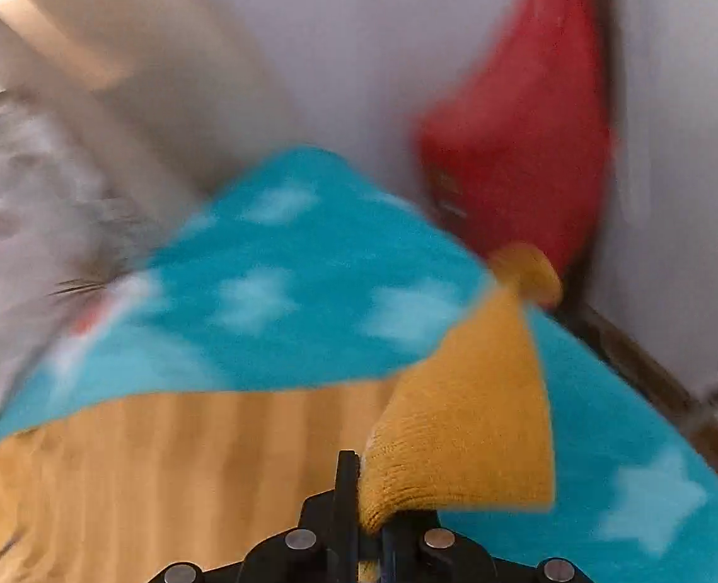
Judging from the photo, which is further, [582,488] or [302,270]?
[302,270]

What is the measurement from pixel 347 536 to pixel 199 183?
0.379 metres

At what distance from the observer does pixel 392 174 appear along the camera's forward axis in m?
0.511

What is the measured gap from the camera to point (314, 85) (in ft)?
1.276

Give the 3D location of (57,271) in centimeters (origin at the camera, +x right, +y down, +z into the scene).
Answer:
(-29.4, -3.5, 29.5)

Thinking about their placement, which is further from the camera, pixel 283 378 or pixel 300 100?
pixel 300 100

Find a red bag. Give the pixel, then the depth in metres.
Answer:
(523, 134), 0.377 metres

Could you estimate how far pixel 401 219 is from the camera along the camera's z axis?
27.0cm

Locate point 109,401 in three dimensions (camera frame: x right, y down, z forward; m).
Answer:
(-0.188, 0.074, 0.237)

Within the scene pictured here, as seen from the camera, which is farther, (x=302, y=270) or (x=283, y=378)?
(x=302, y=270)

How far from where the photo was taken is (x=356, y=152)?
0.466 metres

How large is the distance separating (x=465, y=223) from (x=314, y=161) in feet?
0.612

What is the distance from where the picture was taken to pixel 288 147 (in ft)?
1.356

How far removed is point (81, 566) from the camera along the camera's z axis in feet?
0.519

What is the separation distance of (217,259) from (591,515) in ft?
1.035

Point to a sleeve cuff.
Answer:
[461,432]

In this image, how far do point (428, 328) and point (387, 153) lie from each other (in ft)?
1.131

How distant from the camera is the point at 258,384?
0.219 metres

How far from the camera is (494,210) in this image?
425 millimetres
